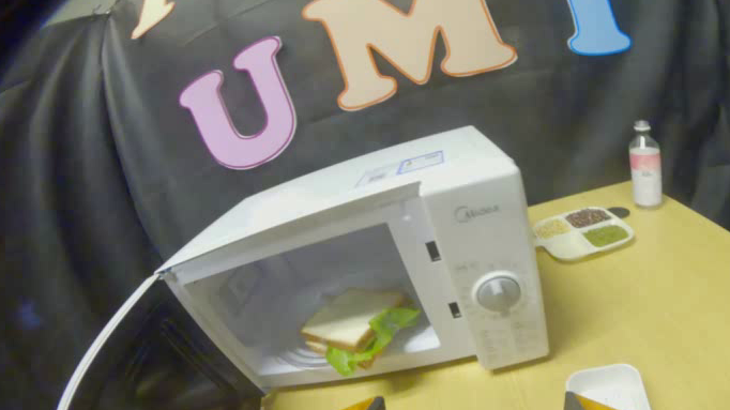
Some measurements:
Question: Find the distance between the yellow wooden table at column 725, row 317 and the camera.
A: 20.9 centimeters
B: 39.4 centimeters
Answer: A

Question: Answer this for the image: the small white tray at column 612, row 392 closer to the camera than the spot at column 566, row 64?
A: Yes
B: No
Answer: A

Question: Guess how far the spot at column 480, row 346 is from the lens.
A: 6.6 centimeters
B: 31.2 centimeters
C: 3.0 centimeters
D: 14.3 centimeters
Answer: B

Question: Depth reading at the white microwave at column 484, row 221?
A: 26.5 centimeters
B: 12.2 centimeters
Answer: A

Question: Seen from the camera, which is farther off, the small bottle at column 644, row 165 or the spot at column 379, row 124?
A: the small bottle at column 644, row 165
B: the spot at column 379, row 124
Answer: B

Question: Report the depth value at the spot at column 369, row 191.
A: 31.9 centimeters
B: 67.4 centimeters
C: 46.4 centimeters
Answer: A

Question: The spot at column 206, row 334 is how far from the camera?
A: 39.7 centimeters
B: 81.0 centimeters
Answer: A

